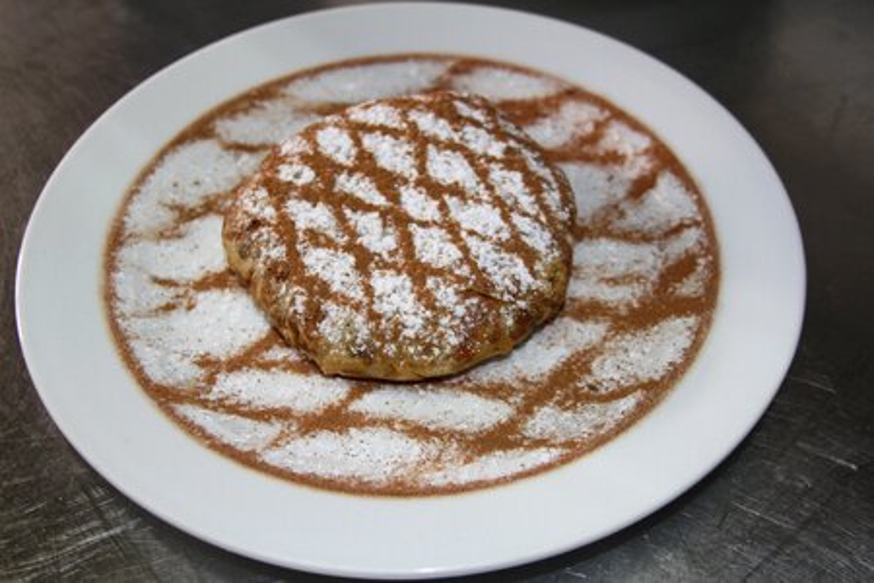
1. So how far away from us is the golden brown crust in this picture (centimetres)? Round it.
Estimated at 51 centimeters.
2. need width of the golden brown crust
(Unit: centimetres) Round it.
I'd estimate 12 centimeters.
